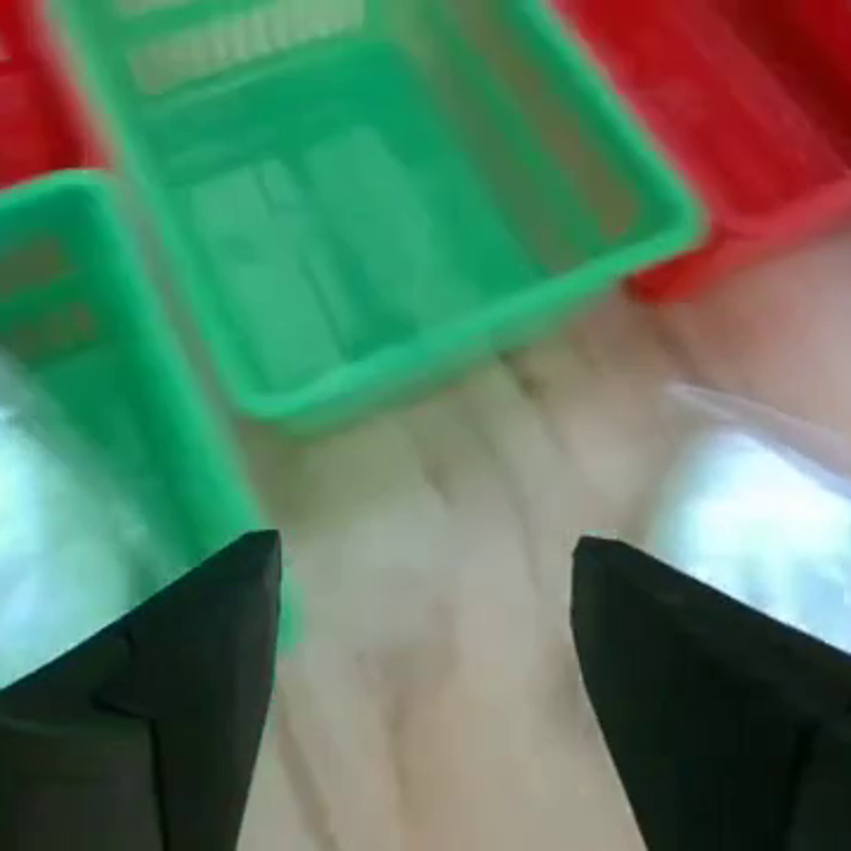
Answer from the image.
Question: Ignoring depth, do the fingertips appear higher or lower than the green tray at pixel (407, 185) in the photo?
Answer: Lower

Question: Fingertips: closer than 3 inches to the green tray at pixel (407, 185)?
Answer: No

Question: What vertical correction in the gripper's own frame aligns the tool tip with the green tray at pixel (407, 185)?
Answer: Up by 1.7 inches

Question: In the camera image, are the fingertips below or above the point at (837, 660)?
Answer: Above

